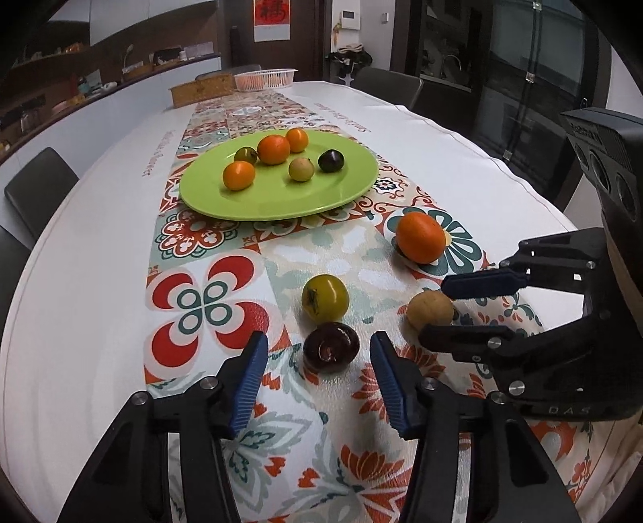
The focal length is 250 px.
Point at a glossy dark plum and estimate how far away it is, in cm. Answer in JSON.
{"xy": [330, 347], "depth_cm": 11.6}
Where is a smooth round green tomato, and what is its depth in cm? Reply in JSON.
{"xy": [324, 297], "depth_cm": 13.4}
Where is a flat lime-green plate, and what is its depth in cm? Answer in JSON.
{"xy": [342, 197], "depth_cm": 19.9}
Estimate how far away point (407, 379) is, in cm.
7.9
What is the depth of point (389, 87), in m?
0.62
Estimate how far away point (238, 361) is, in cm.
9.3
